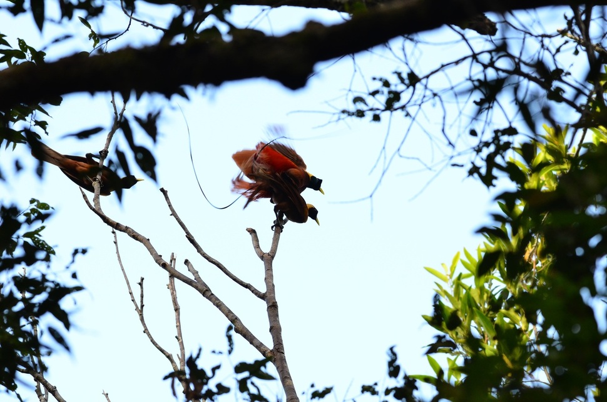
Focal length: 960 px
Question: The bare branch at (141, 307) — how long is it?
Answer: 0.40 m.

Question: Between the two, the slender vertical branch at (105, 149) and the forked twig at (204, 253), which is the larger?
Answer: The forked twig.

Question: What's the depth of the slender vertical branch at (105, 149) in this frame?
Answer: 2.57 m.

